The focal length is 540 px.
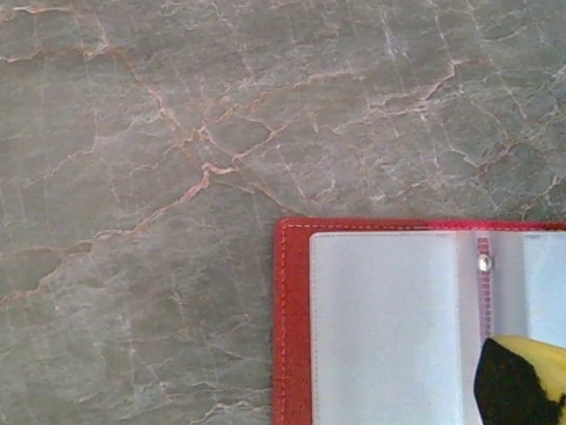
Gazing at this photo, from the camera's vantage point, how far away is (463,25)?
21.7cm

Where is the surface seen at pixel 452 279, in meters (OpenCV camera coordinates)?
(0.064, 0.025, 0.216)

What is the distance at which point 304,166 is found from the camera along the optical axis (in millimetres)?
212

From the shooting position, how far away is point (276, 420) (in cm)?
21.0

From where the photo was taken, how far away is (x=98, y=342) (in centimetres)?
20.5

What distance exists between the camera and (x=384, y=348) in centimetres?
21.4

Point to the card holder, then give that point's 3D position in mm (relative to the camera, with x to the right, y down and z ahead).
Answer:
[293,357], at (4, 55, 211)

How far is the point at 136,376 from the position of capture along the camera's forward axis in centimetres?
20.6

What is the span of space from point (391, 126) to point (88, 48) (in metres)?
0.125

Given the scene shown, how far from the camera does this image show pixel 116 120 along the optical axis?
20.5 cm

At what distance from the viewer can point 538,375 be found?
0.271 ft

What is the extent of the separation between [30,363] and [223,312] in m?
0.078

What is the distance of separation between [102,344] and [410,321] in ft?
0.391

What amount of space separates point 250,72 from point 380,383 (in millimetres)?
130

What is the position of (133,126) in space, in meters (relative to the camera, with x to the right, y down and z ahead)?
(-0.059, -0.034, 0.206)
